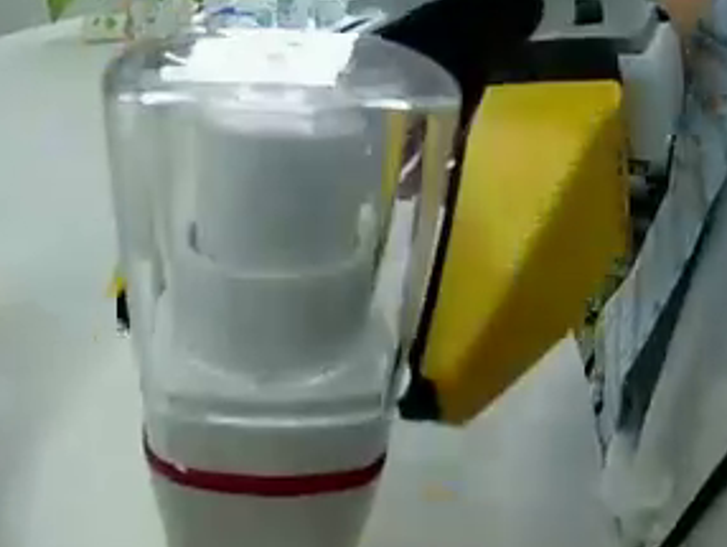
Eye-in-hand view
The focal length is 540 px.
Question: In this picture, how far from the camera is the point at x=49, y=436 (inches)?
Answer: around 5.4 inches

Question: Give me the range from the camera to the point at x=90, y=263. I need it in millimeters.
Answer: around 212 millimeters

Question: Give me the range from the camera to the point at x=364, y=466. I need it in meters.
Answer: around 0.061 meters

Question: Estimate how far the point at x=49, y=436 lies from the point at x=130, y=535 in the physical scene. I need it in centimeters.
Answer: around 4.5 centimeters

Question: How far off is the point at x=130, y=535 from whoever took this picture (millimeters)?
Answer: around 117 millimeters

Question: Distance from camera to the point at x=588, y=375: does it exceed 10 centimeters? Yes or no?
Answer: yes

